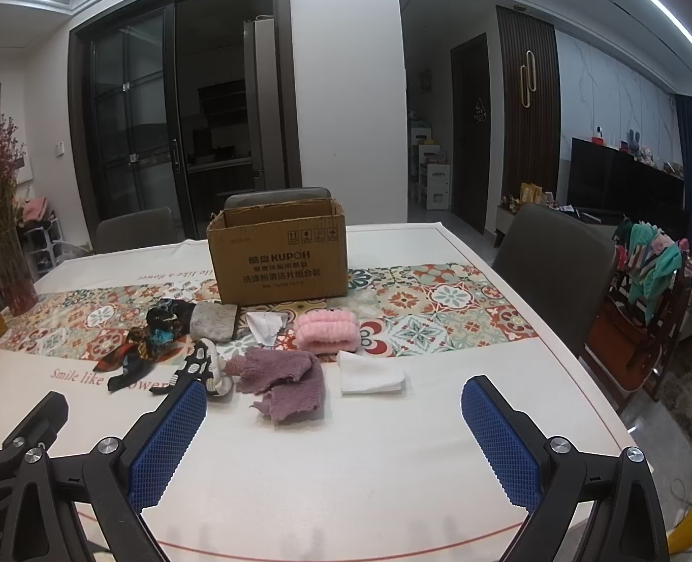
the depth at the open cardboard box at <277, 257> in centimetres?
Around 51.1 cm.
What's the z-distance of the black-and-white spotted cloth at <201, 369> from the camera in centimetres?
Around 35.2 cm.
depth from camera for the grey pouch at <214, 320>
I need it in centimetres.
Around 48.0 cm.
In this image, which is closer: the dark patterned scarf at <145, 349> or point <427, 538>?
Point <427, 538>.
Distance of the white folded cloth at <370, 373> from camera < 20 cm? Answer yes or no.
No.
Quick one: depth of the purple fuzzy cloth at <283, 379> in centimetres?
Around 35.9 cm.
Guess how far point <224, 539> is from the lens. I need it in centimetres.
Around 19.4 cm.
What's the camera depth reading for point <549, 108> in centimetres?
Around 210.0 cm.
